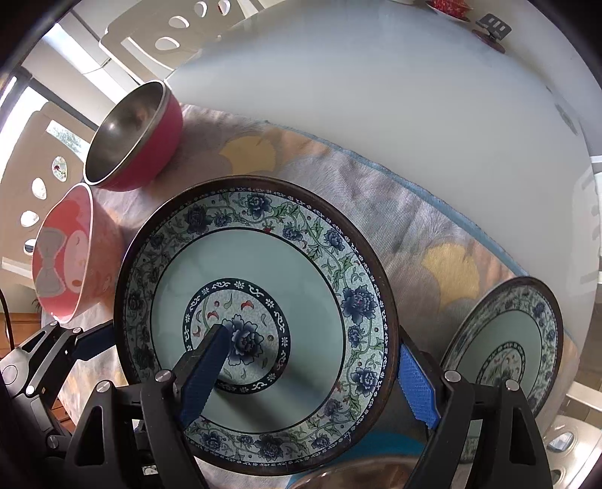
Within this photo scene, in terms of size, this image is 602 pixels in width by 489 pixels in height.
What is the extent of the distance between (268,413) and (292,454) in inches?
1.06

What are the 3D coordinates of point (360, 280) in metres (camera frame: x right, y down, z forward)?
(0.027, 0.009, 0.100)

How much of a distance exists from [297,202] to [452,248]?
113 mm

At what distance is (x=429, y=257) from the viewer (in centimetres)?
13.9

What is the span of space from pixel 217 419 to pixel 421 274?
15.4cm

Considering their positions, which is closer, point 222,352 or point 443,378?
point 443,378

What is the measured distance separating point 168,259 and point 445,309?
6.94 inches

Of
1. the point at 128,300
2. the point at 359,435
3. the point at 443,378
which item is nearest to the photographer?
the point at 443,378

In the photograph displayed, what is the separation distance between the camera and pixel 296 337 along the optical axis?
10.9 centimetres

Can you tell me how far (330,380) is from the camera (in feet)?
0.333

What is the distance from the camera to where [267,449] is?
9.3cm

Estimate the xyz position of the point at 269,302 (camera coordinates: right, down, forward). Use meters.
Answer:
(-0.015, 0.021, 0.112)

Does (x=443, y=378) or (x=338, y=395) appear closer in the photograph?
(x=443, y=378)

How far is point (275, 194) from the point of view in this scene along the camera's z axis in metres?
0.105

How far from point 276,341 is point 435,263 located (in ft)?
0.372

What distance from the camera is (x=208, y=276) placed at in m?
0.117

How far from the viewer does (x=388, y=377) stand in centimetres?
8.8

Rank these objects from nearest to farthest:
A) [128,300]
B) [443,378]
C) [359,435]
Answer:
[443,378] → [359,435] → [128,300]

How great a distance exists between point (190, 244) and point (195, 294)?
28 millimetres

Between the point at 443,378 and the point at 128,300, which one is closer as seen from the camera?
the point at 443,378

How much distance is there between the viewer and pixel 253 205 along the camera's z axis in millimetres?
110

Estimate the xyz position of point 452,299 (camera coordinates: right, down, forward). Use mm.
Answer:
(103, 27, 131)

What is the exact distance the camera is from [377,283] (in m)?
0.095
